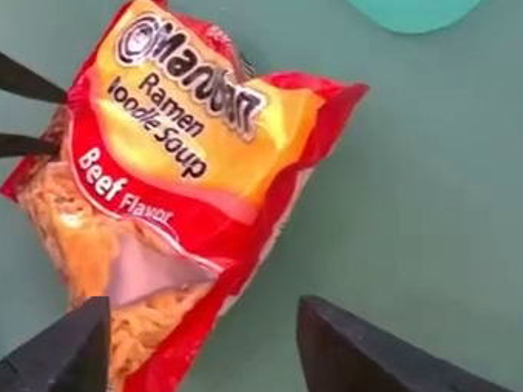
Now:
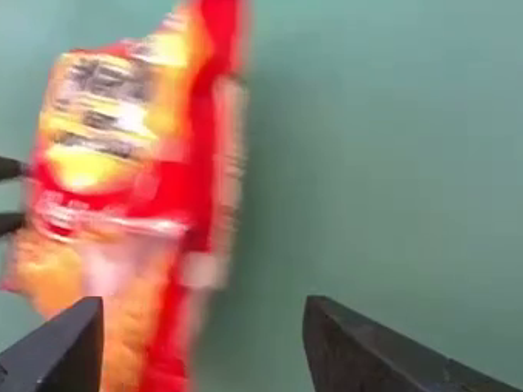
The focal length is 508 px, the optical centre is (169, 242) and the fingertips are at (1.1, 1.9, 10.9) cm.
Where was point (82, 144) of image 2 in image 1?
[137, 114]
